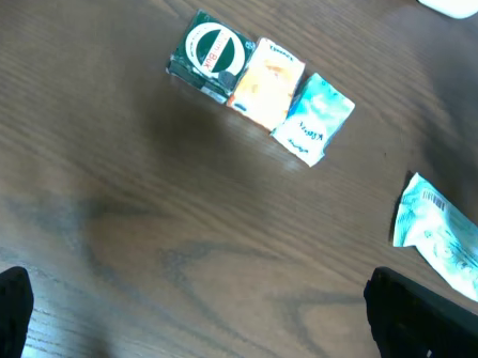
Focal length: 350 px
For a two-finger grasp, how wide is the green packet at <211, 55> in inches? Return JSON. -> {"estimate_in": 2.4}
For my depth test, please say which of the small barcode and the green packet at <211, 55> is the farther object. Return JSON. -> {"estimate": "small barcode"}
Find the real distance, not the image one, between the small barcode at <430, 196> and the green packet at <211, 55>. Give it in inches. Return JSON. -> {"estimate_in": 11.0}
